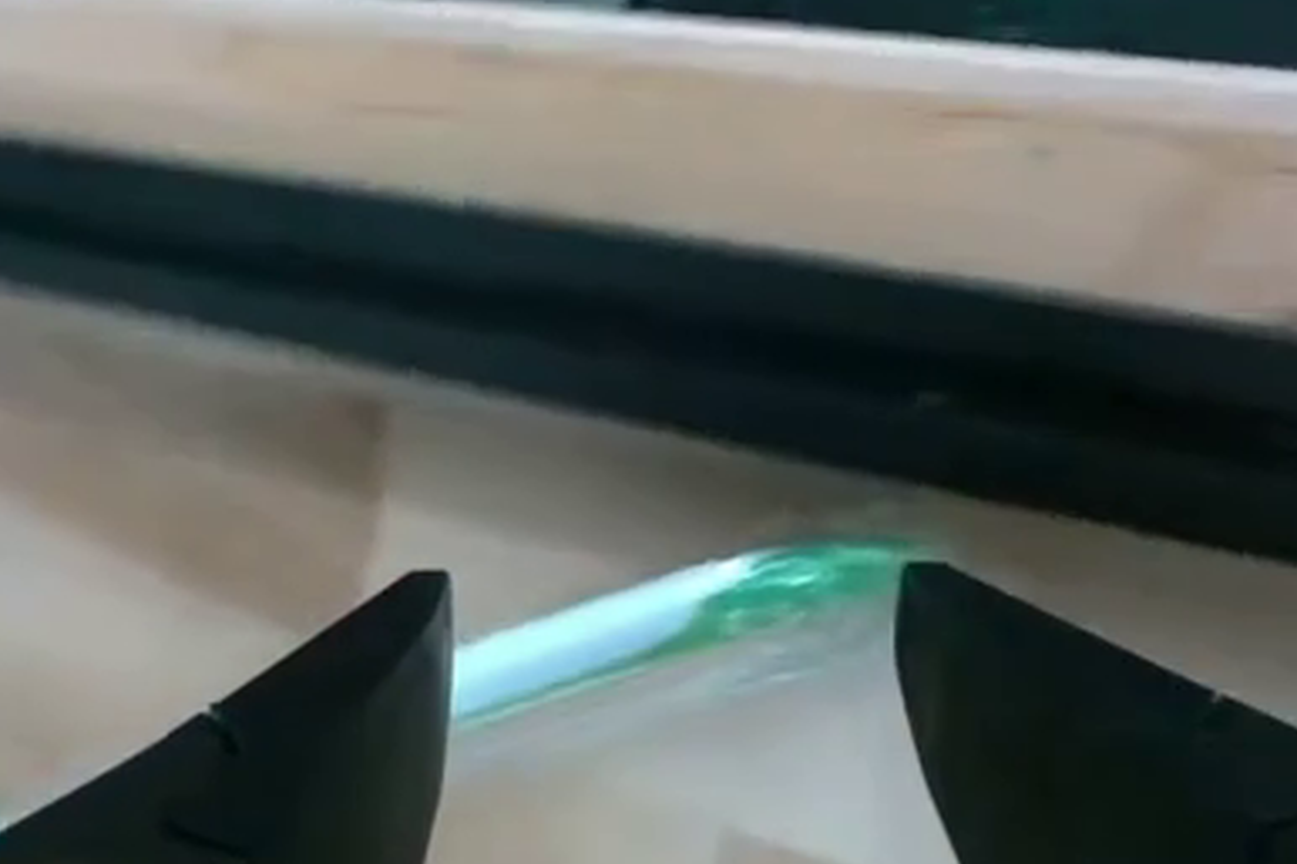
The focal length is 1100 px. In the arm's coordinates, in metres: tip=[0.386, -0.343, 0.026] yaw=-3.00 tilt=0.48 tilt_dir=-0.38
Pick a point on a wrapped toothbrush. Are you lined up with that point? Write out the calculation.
Wrapped toothbrush: at (633, 633)
Where the gripper would land: (752, 581)
Offset right in the picture ~ -0.014 m
Offset up in the picture ~ -0.008 m
Picture right, in the arm's axes = (cos(yaw), sin(yaw)) = (cos(-3.00), sin(-3.00)) = (-0.990, -0.141)
Picture up, in the arm's axes = (-sin(yaw), cos(yaw)) = (0.141, -0.990)
Move = offset right * picture right + offset up * picture up = -0.014 * (-0.990, -0.141) + (-0.008) * (0.141, -0.990) = (0.013, 0.010) m
New position = tip + move = (0.386, -0.343) + (0.013, 0.010) = (0.399, -0.333) m
Distance to move = sqrt(0.013**2 + 0.010**2) = 0.016 m
Lined up (within 0.02 m)? 0.016 < 0.02, so yes
